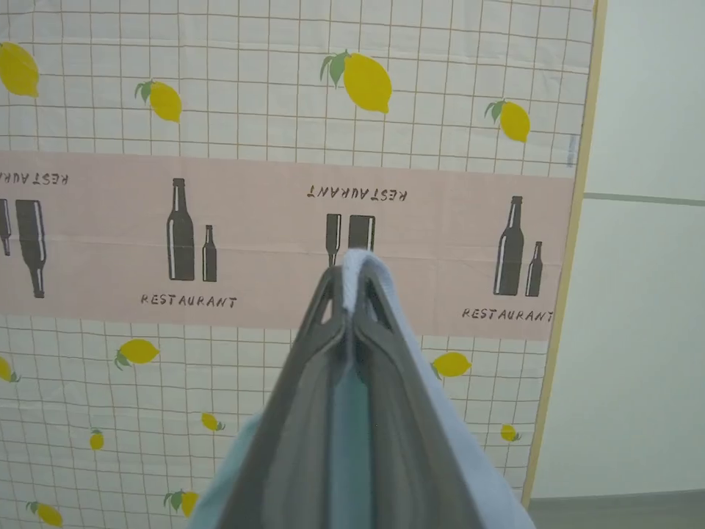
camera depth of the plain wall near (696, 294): 87.1 cm
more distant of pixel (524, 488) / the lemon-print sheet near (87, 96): Pixel (524, 488)
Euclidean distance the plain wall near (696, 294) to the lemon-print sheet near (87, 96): 134.0 cm
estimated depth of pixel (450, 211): 61.9 cm
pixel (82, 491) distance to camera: 68.9 cm
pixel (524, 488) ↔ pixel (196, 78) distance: 97.0 cm
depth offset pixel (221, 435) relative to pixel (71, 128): 13.7 cm
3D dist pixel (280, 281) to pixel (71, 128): 41.9 cm
